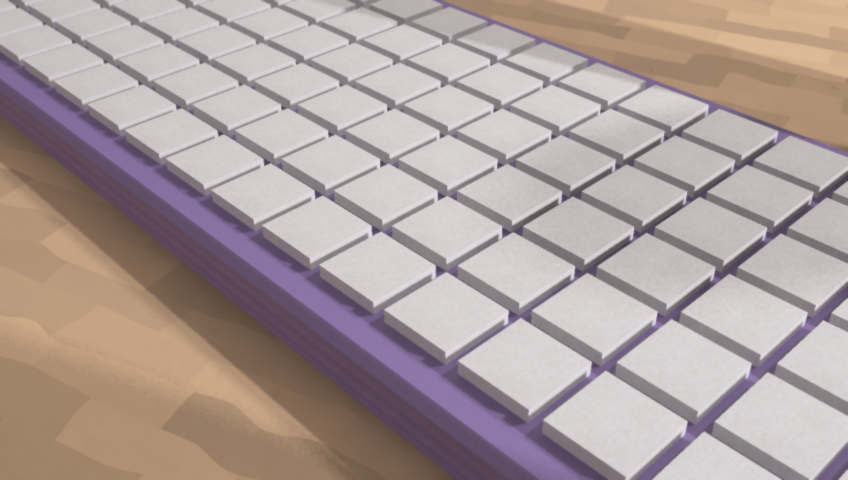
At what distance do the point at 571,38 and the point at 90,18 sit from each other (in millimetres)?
152

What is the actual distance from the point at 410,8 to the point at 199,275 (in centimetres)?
12.2

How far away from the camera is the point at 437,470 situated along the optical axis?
0.531 feet

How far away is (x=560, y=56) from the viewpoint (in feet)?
0.849

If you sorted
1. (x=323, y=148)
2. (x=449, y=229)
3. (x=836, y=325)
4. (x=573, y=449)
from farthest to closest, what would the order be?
(x=323, y=148) → (x=449, y=229) → (x=836, y=325) → (x=573, y=449)

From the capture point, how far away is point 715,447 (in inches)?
5.64

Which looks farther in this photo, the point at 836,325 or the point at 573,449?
the point at 836,325

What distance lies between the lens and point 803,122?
0.261 metres

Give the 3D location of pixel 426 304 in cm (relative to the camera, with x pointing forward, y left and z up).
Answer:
(17.2, 0.0, -1.2)

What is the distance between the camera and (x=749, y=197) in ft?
0.655

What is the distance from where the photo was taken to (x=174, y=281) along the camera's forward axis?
20.6 cm

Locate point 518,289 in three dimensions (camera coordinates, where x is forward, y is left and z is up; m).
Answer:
(0.175, -0.018, -0.009)

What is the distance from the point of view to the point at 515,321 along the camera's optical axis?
0.565 ft

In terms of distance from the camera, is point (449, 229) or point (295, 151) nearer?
point (449, 229)

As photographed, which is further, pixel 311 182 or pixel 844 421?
pixel 311 182

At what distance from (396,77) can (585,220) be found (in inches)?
3.12

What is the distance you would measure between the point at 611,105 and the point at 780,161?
0.046 m

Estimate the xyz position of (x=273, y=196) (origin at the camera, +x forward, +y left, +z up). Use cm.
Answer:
(20.2, 3.2, 0.9)

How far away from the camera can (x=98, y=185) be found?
9.02 inches

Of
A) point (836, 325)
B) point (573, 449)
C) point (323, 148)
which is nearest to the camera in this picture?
point (573, 449)

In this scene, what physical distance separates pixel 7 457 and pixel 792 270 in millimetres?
148

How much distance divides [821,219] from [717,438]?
0.067 metres

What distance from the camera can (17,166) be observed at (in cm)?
24.7
